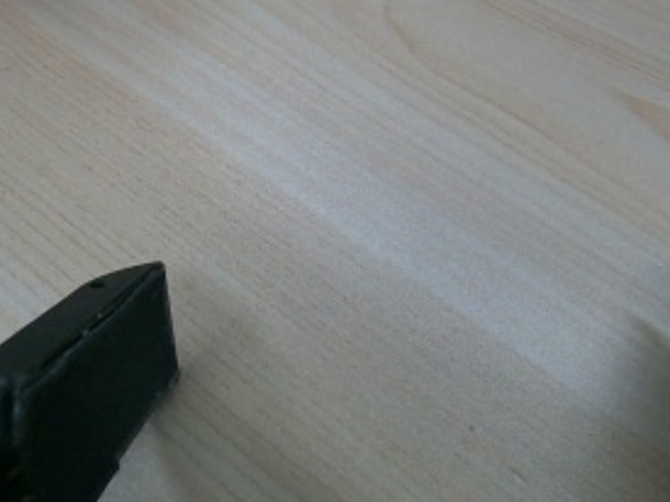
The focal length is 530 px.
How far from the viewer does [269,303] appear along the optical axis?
10.8cm

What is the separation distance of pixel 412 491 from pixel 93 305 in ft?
0.195

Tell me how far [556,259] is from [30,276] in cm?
11.0

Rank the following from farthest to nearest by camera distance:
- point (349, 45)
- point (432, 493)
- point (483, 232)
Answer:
point (349, 45) → point (483, 232) → point (432, 493)

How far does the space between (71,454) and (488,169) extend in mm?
94

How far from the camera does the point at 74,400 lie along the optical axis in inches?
2.53

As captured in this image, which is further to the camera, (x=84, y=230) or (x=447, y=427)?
(x=84, y=230)

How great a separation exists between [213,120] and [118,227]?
34 mm

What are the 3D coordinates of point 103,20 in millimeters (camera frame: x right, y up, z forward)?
(-62, 62, 148)

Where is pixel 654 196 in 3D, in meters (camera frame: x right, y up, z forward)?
(0.071, 0.012, 0.111)

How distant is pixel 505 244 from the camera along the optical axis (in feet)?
0.358

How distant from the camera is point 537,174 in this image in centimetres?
11.6

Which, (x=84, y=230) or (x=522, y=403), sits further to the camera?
(x=84, y=230)

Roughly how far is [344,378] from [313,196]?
0.135 ft

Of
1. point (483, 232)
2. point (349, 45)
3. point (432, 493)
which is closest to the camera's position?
point (432, 493)

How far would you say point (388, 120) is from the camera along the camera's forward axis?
0.412ft

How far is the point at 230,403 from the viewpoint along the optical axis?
0.329 feet

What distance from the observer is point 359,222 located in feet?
0.376

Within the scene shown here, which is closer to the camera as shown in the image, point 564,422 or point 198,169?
point 564,422

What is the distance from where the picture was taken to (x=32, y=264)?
0.384 ft

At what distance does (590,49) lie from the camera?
5.14 inches

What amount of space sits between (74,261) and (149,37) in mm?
65

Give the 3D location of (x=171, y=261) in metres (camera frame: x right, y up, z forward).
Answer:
(-0.034, -0.002, 0.114)
